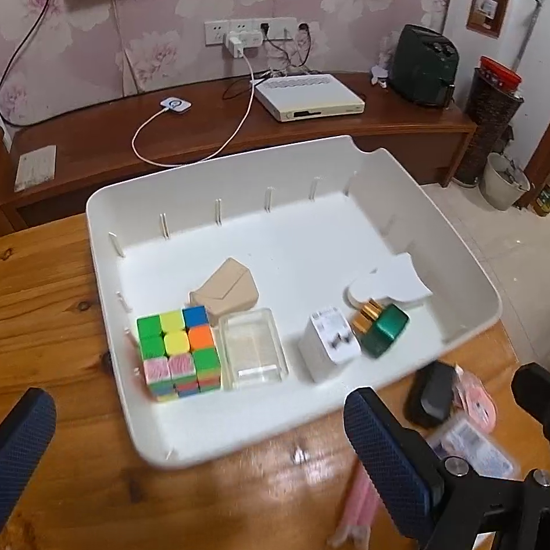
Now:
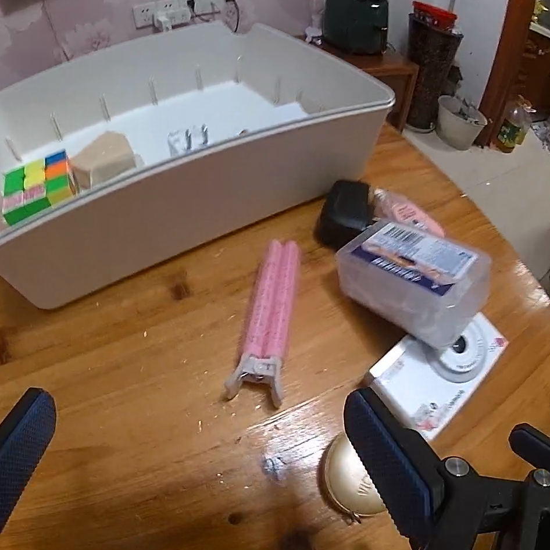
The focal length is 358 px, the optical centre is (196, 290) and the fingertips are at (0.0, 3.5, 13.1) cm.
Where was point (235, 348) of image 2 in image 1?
[336, 509]
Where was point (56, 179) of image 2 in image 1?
[203, 351]
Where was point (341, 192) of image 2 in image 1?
[433, 377]
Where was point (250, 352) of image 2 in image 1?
[351, 521]
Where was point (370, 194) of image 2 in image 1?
[453, 378]
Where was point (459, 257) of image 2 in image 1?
[501, 466]
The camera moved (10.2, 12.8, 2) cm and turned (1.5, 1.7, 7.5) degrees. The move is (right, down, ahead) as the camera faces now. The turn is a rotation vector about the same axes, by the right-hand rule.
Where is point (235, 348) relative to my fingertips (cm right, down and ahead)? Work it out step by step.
Same point in image 1: (336, 509)
Lens distortion: too large to triangulate
Estimated depth ≈ 21.0 cm
Right of the camera = (x - centre x) * depth / focal length = (235 - 196) * 21.0 / 358 = 2.3 cm
Down from the camera = (y - centre y) * depth / focal length = (348 - 290) * 21.0 / 358 = 3.4 cm
From the fingertips = (right, down, depth) - fingertips = (2.3, 3.4, 21.0) - (0.0, 3.5, 13.1) = (2.3, -0.1, 7.9) cm
Is that point where the fingertips would close? no
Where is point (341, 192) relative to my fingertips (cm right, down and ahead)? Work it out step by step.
Same point in image 1: (433, 377)
Lens distortion: too large to triangulate
Estimated depth ≈ 23.9 cm
Right of the camera ≈ 10.6 cm
Down from the camera ≈ -7.1 cm
From the fingertips = (right, down, depth) - fingertips = (10.6, -7.1, 23.9) - (0.0, 3.5, 13.1) = (10.6, -10.6, 10.8) cm
Is that point where the fingertips would close? no
